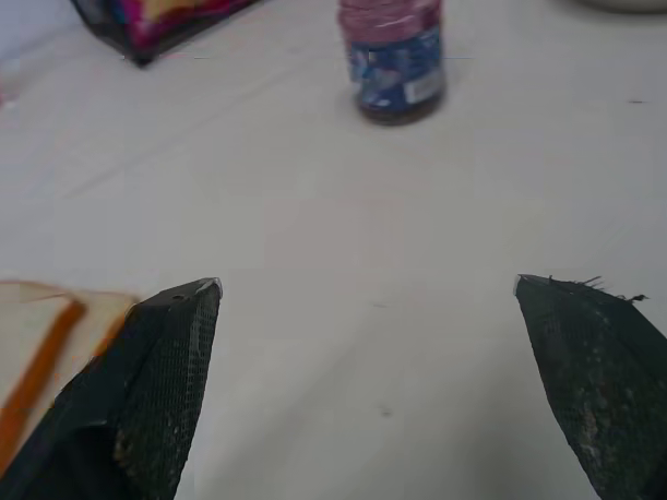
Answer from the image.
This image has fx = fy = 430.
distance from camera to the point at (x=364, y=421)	145 mm
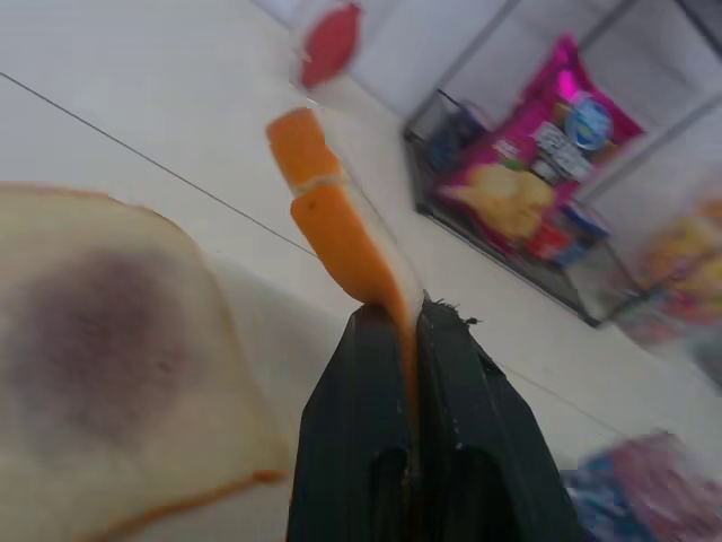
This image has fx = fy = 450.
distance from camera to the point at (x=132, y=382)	151 mm
